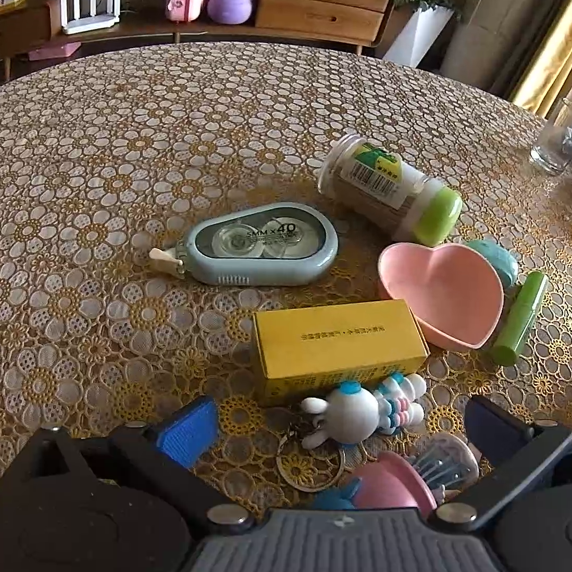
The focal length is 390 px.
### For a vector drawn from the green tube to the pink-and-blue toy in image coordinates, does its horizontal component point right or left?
left

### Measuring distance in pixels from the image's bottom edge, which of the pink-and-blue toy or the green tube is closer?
the pink-and-blue toy

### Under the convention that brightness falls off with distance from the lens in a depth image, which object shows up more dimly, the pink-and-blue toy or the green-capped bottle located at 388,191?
the green-capped bottle

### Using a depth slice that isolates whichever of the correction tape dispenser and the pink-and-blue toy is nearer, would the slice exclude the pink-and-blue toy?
no

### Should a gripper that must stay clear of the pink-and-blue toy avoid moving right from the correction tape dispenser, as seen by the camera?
yes

